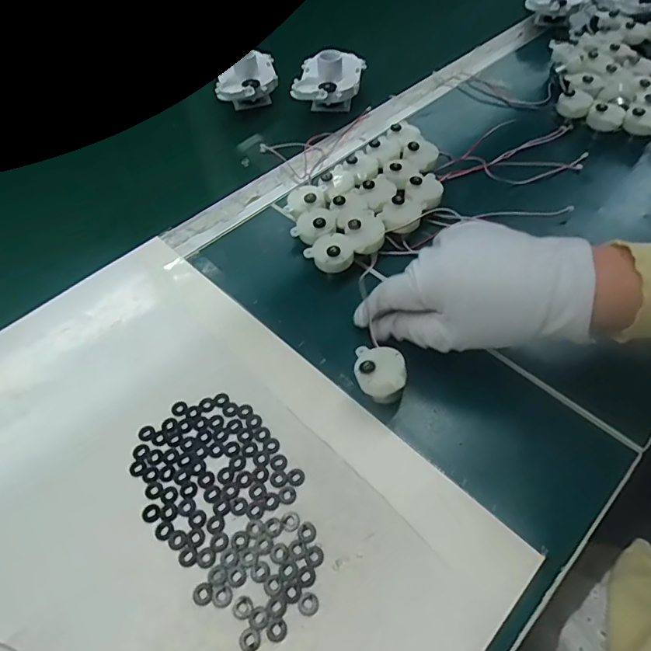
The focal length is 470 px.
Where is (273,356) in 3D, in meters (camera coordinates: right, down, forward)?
(-0.038, 0.023, 0.341)

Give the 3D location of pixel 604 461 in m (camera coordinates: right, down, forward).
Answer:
(0.168, 0.082, 0.284)

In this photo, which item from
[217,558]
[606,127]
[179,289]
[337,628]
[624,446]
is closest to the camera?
[337,628]

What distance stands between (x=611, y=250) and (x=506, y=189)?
0.182m

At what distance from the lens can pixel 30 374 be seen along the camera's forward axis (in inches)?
13.42

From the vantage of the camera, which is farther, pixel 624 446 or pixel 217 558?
pixel 624 446

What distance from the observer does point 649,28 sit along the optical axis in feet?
1.769

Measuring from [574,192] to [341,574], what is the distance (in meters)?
0.373

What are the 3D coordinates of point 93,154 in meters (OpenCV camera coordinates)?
(-0.462, -0.341, 0.939)

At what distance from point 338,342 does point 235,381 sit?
0.079 m

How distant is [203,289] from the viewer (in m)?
0.380

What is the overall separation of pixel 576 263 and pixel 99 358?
0.324 m

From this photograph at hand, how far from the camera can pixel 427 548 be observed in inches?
10.28

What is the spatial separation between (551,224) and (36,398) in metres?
0.423

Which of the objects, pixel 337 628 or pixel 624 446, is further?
pixel 624 446

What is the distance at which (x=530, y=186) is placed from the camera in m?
0.432

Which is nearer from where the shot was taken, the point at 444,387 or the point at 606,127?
the point at 444,387

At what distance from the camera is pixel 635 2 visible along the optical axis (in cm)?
56.2

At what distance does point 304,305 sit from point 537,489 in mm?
203

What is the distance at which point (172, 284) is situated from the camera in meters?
0.383

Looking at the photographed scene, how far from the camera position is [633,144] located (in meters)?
0.463

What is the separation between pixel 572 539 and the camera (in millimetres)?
262

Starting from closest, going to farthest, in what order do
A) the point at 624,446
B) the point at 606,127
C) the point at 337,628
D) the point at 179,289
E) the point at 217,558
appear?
the point at 337,628 → the point at 217,558 → the point at 624,446 → the point at 179,289 → the point at 606,127
